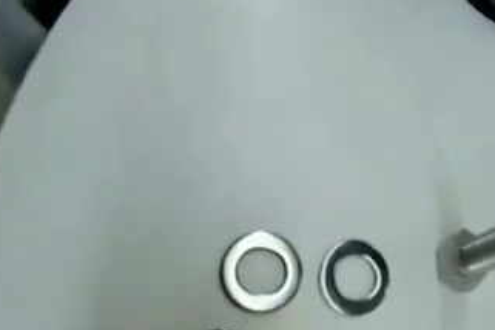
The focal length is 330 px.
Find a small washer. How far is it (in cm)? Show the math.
Location: (269, 242)
Edge pixels: (260, 232), (260, 312)
Span in the image = 312 - 232 = 80 px
Actual span ≈ 3.5 cm
Distance from the camera = focal length * actual span / span in the image = 330 * 3.5 / 80 = 14.4 cm
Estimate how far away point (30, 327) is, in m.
0.13
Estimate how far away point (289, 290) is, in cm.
13.5
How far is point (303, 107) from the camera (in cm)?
17.1
